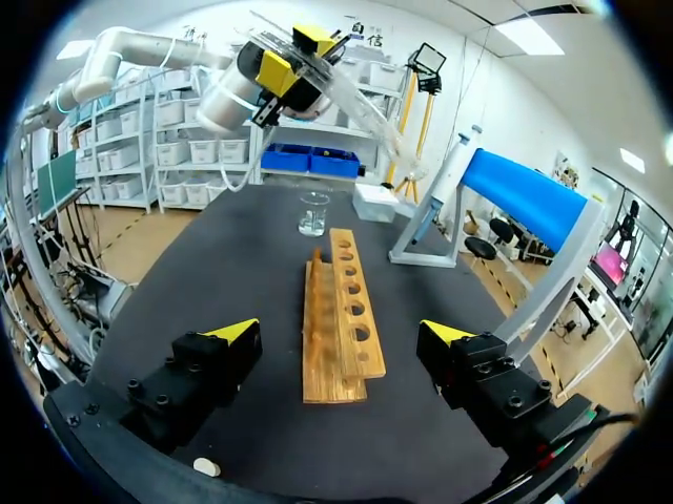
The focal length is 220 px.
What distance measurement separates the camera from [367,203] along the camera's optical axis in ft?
1.904

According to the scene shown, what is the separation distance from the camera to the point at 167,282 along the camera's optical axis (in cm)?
28.8

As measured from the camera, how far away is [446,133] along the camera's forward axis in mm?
2139

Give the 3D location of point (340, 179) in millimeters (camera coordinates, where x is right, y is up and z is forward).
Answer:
(-7, 574, 1850)

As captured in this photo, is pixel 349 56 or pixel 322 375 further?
pixel 349 56

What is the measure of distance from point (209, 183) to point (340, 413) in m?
2.215

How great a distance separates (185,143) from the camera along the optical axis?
5.426 feet

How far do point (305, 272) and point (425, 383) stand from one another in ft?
0.866

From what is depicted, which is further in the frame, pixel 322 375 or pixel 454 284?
pixel 454 284

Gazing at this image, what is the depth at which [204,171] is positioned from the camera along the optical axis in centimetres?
192.7

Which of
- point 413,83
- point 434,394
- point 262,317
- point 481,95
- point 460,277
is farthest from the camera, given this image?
point 481,95

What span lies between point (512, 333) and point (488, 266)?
2.455 metres

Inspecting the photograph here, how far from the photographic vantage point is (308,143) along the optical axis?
2174mm

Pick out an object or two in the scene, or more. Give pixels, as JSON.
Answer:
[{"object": "beaker", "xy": [314, 214]}]

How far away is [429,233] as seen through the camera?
1.985ft

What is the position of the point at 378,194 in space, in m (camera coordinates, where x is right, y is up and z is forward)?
(0.104, 0.144, 0.611)

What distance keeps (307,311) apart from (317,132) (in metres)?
2.240

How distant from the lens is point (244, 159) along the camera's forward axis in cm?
178.5
